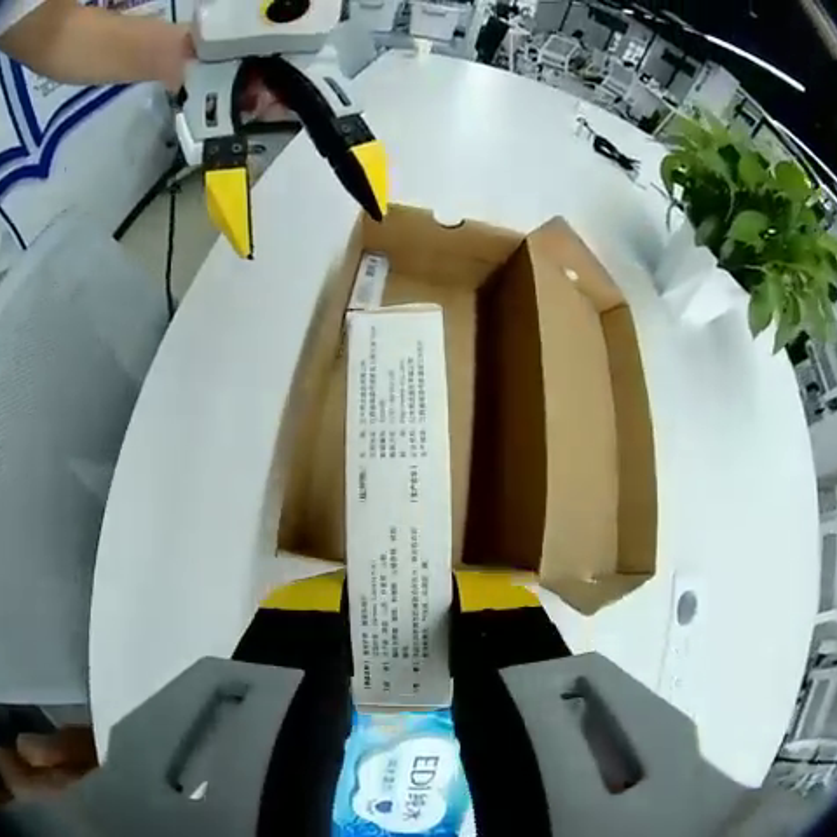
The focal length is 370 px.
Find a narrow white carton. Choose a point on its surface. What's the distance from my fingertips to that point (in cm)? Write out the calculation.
Where the fingertips would meet: at (432, 562), depth ≈ 12.8 cm
Narrow white carton: at (396, 410), depth ≈ 9.8 cm
Ahead = object depth - fingertip depth = 9.8 - 12.8 = -3.0 cm
Right of the fingertips ≈ -1.3 cm
Down from the fingertips ≈ -5.6 cm
Straight-line distance = √(ahead² + right² + down²) = √((-3.0)² + (-1.3)² + (-5.6)²) = 6.5 cm
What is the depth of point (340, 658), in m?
0.067
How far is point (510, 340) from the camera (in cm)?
30.4
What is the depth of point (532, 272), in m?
0.283
